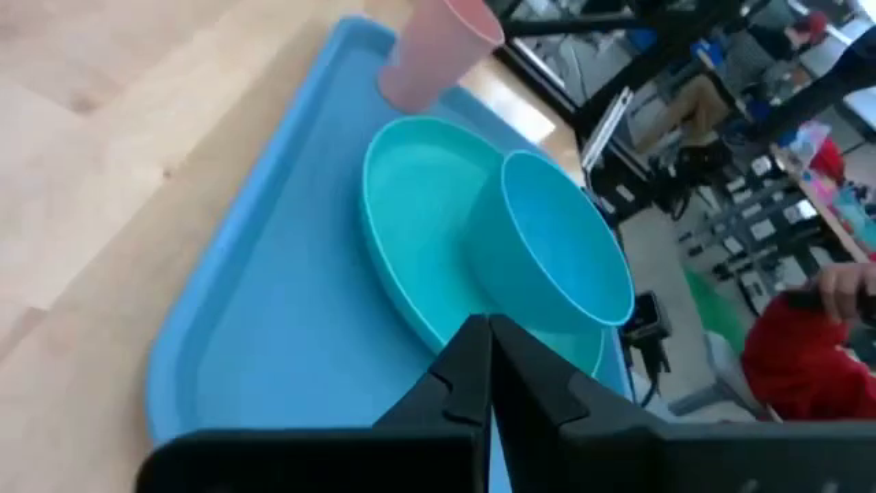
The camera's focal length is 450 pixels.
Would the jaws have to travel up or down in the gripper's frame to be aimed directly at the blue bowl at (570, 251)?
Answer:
down
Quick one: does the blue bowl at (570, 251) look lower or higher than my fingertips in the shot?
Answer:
higher
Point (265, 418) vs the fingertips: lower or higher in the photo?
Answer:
lower
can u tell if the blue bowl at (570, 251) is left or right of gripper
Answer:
right
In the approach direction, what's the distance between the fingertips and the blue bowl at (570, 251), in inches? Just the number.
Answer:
11
